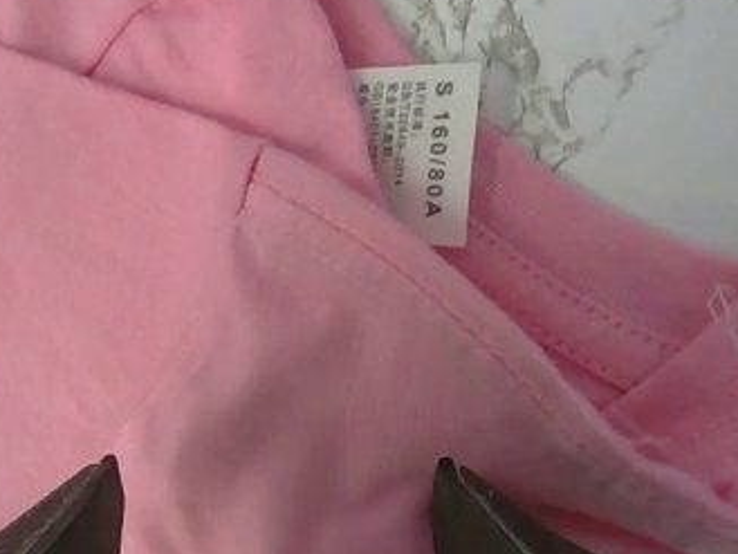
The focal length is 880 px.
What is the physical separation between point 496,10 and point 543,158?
0.090ft

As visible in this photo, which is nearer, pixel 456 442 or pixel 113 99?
pixel 456 442

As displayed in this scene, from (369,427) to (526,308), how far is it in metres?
0.03

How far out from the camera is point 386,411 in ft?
0.49

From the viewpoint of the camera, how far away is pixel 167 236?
0.17m

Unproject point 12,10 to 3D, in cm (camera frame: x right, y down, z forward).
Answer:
(-7.6, -5.7, 18.5)

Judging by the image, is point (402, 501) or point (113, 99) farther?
point (113, 99)

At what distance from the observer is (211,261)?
161mm

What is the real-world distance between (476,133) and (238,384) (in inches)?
2.38

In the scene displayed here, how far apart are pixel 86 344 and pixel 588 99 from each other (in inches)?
4.15

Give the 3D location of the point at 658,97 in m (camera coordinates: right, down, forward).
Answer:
(0.046, -0.029, 0.150)

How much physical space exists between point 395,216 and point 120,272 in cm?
5.6

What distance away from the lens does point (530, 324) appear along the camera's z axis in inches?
5.92

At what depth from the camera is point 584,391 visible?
0.481 ft

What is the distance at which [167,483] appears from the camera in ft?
0.51

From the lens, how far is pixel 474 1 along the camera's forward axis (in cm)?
16.1

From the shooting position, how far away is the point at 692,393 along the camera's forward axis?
0.14 meters

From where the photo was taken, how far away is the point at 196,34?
17.0 cm

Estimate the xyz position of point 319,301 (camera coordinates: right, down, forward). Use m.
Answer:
(-0.009, 0.004, 0.152)

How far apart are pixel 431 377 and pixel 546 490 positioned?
2.5cm
